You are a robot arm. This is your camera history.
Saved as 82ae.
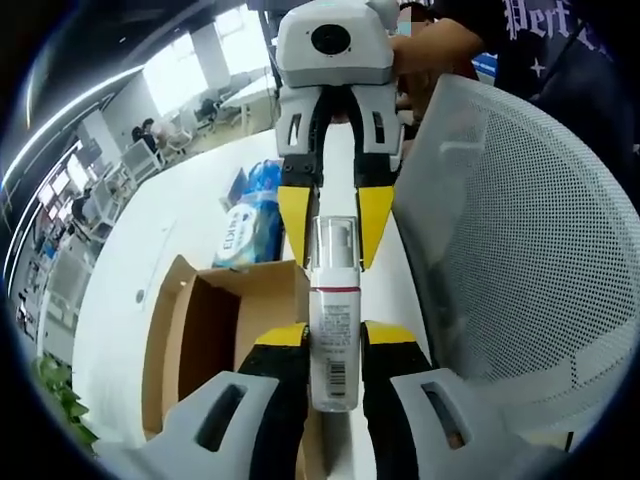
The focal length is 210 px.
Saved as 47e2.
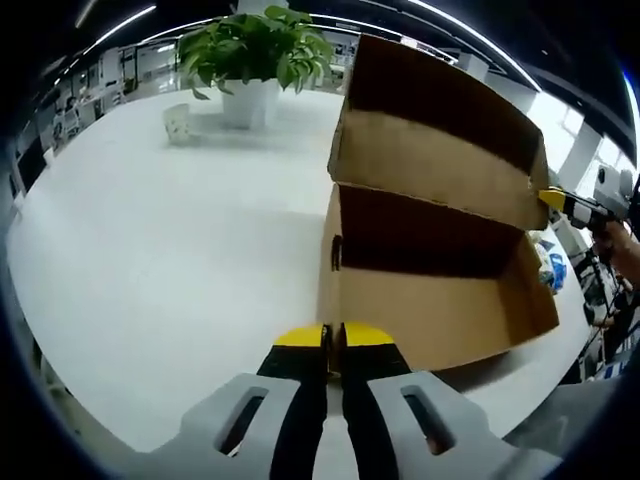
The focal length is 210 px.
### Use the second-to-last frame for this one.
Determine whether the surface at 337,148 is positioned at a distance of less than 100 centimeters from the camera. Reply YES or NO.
YES.

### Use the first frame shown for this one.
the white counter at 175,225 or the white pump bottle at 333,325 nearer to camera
The white pump bottle.

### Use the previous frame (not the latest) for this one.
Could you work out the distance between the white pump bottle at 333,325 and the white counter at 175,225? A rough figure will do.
59 centimeters.

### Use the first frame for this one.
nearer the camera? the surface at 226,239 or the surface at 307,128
The surface at 307,128.

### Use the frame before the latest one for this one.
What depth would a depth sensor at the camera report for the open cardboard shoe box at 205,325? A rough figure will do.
24 centimeters.

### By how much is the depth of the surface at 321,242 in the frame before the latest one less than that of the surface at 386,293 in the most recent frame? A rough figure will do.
10 centimeters.

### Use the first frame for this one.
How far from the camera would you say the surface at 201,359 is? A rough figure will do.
20 centimeters.

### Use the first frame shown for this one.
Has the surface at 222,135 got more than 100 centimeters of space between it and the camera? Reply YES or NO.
YES.

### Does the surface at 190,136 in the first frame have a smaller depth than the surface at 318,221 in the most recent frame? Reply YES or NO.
NO.

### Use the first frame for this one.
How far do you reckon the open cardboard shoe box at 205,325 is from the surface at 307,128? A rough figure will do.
27 centimeters.

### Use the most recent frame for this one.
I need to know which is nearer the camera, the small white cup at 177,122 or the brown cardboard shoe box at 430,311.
The brown cardboard shoe box.

